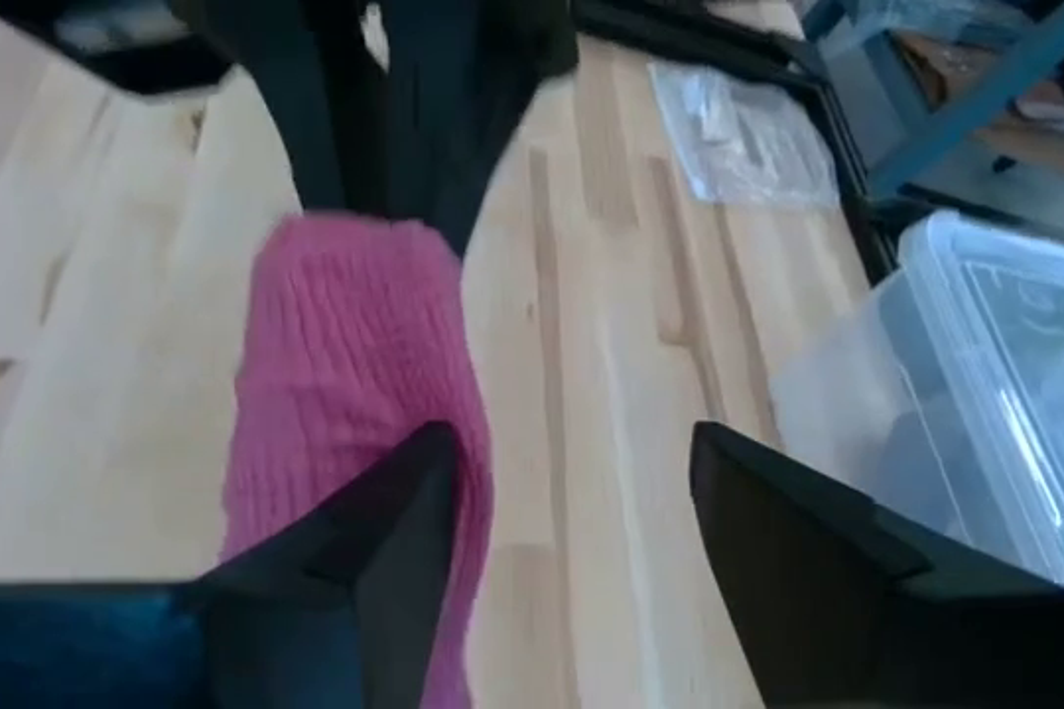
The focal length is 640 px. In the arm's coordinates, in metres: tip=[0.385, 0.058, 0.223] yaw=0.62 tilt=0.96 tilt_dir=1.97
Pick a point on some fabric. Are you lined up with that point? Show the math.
Fabric: at (357, 373)
Where the gripper would land if lowered straight down: (387, 643)
Gap right in the image ≈ -0.038 m
Gap up in the image ≈ 0.010 m
Image right, in the arm's axes = (cos(yaw), sin(yaw)) = (cos(0.62), sin(0.62)) = (0.814, 0.581)
Image up, in the arm's axes = (-sin(yaw), cos(yaw)) = (-0.581, 0.814)
Move = gap right * image right + gap up * image up = -0.038 * (0.814, 0.581) + 0.010 * (-0.581, 0.814) = (-0.037, -0.014) m
Target = tip + move = (0.385, 0.058) + (-0.037, -0.014) = (0.348, 0.044) m
Length of the move = sqrt((-0.037)^2 + (-0.014)^2) = 0.040 m
Lined up (within 0.02 m)? 0.040 >= 0.02, so no
